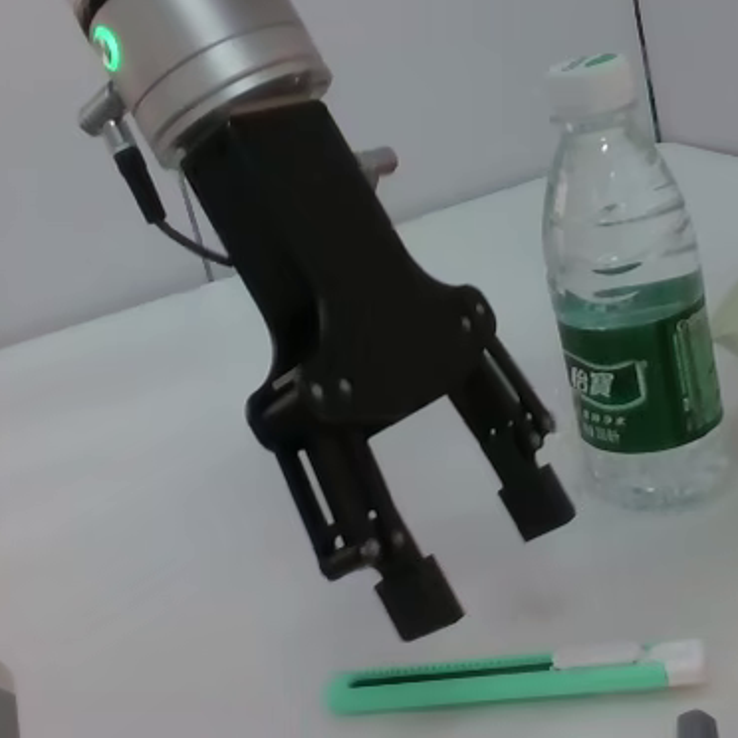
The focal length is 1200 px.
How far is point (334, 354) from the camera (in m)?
0.332
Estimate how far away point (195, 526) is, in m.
0.545
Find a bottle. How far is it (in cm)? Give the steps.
Pixel: (623, 262)
Opposite edges: (591, 58), (661, 509)
Apparent size = √((661 − 591)² + (509 − 58)²) = 456 px
Physical size ≈ 17.6 cm
Depth = focal length × physical size / apparent size = 1200 × 17.6 / 456 = 46.3 cm
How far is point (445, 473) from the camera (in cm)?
54.4
